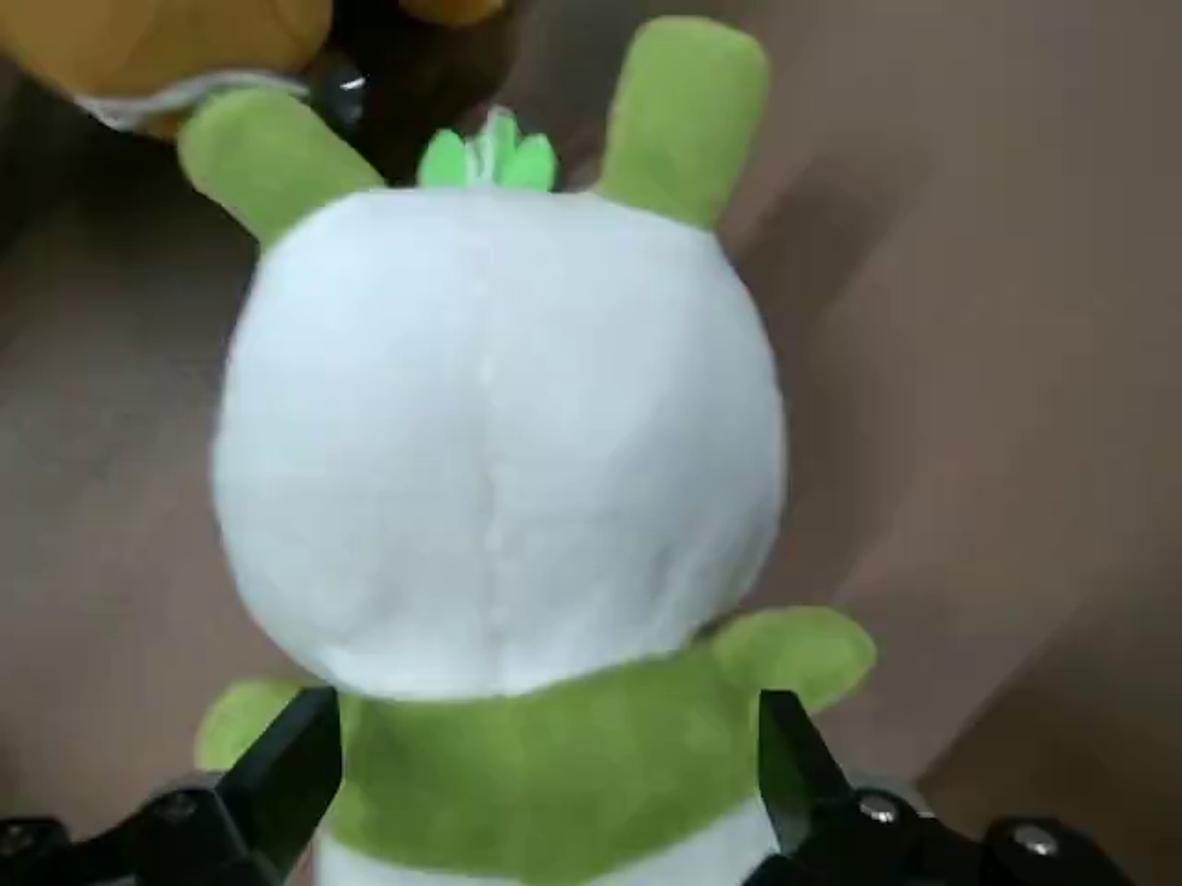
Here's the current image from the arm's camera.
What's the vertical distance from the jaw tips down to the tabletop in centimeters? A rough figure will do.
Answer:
7
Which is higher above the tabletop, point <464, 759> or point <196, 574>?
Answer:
point <464, 759>
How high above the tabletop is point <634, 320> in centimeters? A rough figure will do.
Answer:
8
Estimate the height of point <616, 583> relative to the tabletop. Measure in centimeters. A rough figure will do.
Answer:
8
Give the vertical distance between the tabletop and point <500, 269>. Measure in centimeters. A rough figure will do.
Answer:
9
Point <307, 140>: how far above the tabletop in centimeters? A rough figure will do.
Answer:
7
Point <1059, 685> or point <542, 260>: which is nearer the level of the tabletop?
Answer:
point <1059, 685>
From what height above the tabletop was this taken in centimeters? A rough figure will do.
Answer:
22
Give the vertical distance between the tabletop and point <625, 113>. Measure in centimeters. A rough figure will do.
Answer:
7
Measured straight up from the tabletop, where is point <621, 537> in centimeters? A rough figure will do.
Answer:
9
